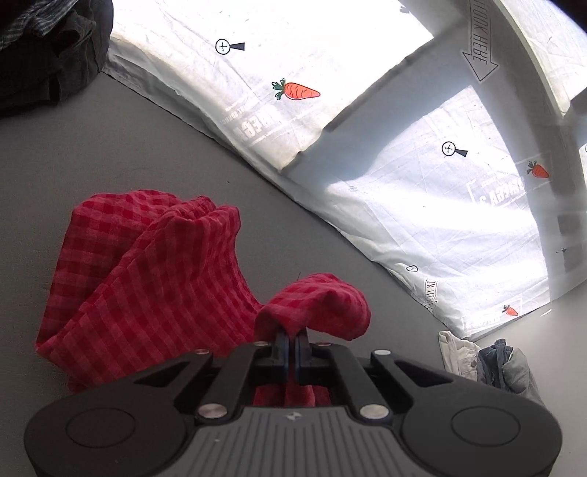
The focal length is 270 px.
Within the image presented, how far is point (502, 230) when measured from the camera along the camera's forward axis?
0.447m

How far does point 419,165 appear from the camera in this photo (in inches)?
15.36

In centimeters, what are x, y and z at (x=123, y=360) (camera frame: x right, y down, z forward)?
(-9.8, 5.5, 13.1)

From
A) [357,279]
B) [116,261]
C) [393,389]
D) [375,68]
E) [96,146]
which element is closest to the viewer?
[393,389]

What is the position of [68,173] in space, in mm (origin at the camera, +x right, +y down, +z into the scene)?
(-224, -93, 194)

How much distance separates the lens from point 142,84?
1.034ft

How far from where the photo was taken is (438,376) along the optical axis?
2.90 inches

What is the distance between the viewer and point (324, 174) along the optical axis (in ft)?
1.395

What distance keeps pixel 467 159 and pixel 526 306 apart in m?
0.556

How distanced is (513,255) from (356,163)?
44.4 cm

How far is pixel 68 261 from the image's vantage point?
11.7 centimetres

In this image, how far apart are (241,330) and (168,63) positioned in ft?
1.387

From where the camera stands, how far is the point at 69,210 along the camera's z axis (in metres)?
0.184

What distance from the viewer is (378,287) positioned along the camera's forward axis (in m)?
0.494

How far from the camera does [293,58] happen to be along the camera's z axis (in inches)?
11.79

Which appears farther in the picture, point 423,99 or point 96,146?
point 423,99

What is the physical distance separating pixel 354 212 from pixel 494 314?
564 millimetres

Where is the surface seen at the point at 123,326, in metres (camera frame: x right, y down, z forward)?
(-0.099, 0.035, 0.136)

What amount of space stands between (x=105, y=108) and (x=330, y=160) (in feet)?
1.139

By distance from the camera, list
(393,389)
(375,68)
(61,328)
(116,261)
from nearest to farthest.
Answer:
1. (393,389)
2. (61,328)
3. (116,261)
4. (375,68)

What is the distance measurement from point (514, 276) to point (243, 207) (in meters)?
0.668

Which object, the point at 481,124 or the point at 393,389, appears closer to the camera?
the point at 393,389

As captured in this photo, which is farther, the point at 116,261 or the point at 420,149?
the point at 420,149
